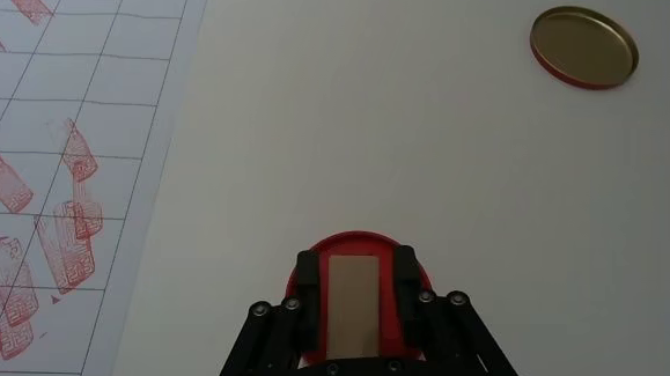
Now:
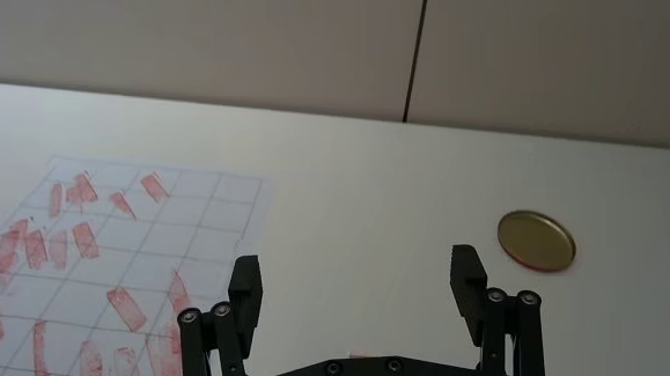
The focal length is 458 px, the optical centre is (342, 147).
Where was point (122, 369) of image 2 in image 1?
[2, 268]
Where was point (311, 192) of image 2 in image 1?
out of view
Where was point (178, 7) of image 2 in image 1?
out of view
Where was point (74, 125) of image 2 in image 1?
out of view
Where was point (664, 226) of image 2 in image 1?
out of view
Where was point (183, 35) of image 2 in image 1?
out of view
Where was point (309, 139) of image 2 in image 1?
out of view
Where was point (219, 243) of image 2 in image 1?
[134, 78]
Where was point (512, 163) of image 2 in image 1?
out of view
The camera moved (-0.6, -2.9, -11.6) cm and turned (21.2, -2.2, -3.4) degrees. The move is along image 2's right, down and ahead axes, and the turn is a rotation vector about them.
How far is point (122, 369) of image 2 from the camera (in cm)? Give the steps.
Same point in image 1: (2, 268)
Lens distortion: small
Corrected for the turn = (2, 268) rotated by (-21.2, 2.2, 3.4) degrees = (-42, 447)
Shift in x = -42 - 122 = -164 px
Pixels from centre = -42 - 342 = -384 px
Depth = (focal length * move right - pixels from centre * move ahead) / shift = (458 * (-0.6) - (-384) * (-11.6)) / (-164) = (-274.8 - 4454.4) / (-164) = -4729.2 / (-164) = 28.8 cm
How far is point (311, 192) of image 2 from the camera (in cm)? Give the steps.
Same point in image 1: out of view, so can't triangulate
Estimated depth ≈ 42.5 cm
